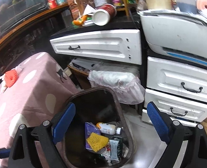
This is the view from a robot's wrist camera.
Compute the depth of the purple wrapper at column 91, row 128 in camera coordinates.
The purple wrapper at column 91, row 128 lies at roughly 45.3 centimeters from the camera.
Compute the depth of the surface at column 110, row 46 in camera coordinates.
The surface at column 110, row 46 lies at roughly 39.0 centimeters from the camera.
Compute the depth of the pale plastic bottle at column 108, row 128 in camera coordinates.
The pale plastic bottle at column 108, row 128 lies at roughly 48.6 centimeters from the camera.
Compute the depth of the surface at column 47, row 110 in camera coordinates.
The surface at column 47, row 110 lies at roughly 24.5 centimeters from the camera.
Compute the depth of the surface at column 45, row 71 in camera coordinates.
The surface at column 45, row 71 lies at roughly 26.6 centimeters from the camera.
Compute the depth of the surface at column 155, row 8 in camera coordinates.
The surface at column 155, row 8 lies at roughly 22.0 centimeters from the camera.
